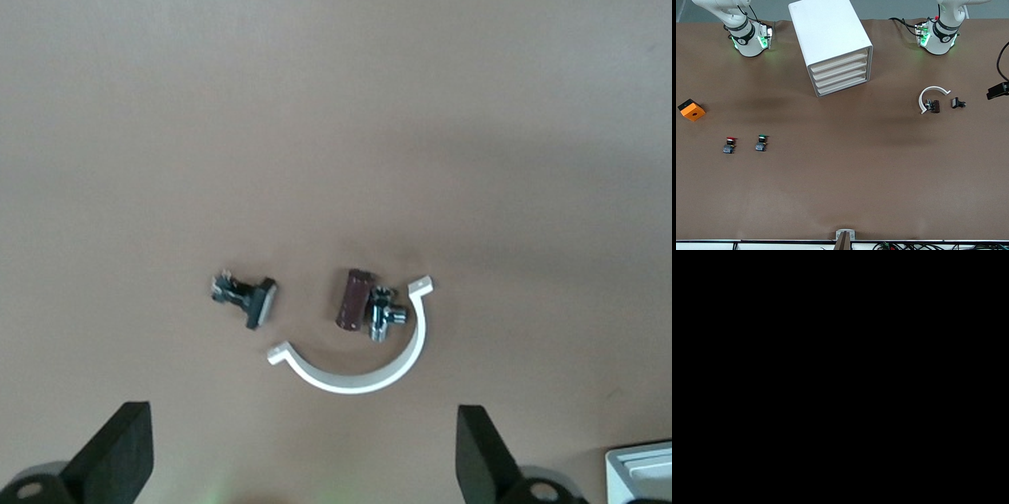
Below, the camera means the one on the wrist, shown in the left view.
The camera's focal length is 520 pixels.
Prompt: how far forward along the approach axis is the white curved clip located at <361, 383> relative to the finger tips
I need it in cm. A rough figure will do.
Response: 41 cm from the fingertips.

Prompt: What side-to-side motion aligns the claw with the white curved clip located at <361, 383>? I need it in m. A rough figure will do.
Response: Maybe 0.04 m right.

